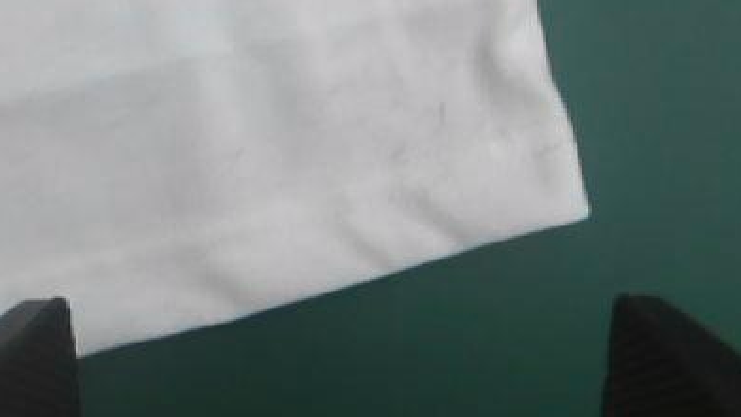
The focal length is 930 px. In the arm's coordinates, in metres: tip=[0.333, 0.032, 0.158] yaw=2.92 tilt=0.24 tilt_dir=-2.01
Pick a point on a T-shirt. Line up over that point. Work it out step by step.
T-shirt: pixel (131, 12)
Where the gripper would land: (309, 216)
Error right in the picture ~ -0.039 m
Error up in the picture ~ 0.044 m
Picture right, in the arm's axes = (cos(yaw), sin(yaw)) = (cos(2.92), sin(2.92)) = (-0.976, 0.220)
Picture up, in the arm's axes = (-sin(yaw), cos(yaw)) = (-0.220, -0.976)
Move = error right * picture right + error up * picture up = -0.039 * (-0.976, 0.220) + 0.044 * (-0.220, -0.976) = (0.028, -0.052) m
Target = tip + move = (0.333, 0.032) + (0.028, -0.052) = (0.361, -0.020) m
Distance to move = sqrt(0.028**2 + (-0.052)**2) = 0.059 m
Already lined up (within 0.02 m)? 0.059 >= 0.02, so no
